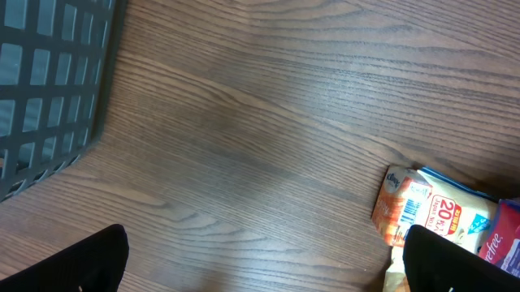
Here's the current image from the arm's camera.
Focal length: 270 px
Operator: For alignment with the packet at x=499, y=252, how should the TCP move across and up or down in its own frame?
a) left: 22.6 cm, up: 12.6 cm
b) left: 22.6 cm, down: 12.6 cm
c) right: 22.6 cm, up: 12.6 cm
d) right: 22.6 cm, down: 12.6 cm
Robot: d) right: 22.6 cm, down: 12.6 cm
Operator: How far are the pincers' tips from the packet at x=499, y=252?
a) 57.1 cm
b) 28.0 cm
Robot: b) 28.0 cm
